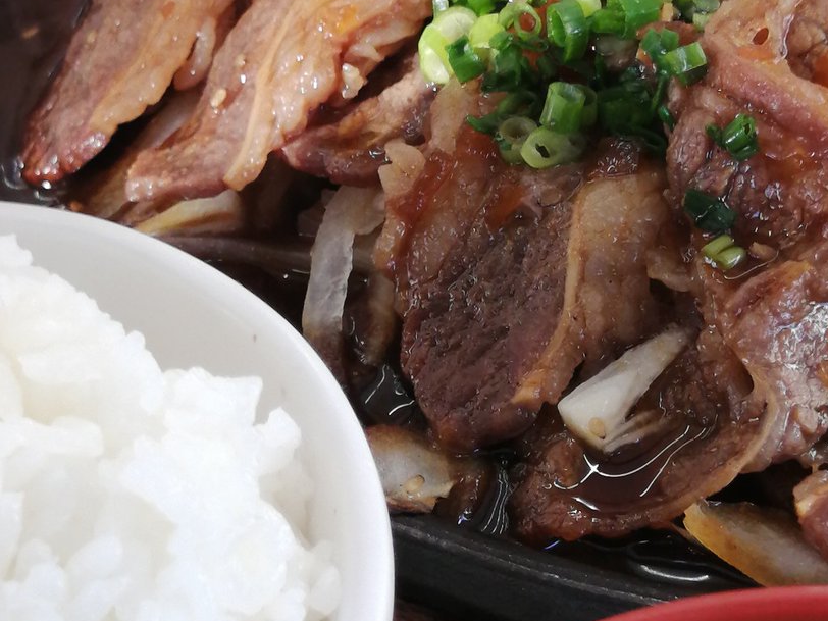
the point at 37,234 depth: 22.0cm
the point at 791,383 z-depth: 23.5cm
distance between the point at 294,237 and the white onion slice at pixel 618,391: 8.8cm
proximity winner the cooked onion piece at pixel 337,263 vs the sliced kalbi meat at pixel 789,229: the sliced kalbi meat
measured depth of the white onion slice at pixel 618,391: 25.2cm
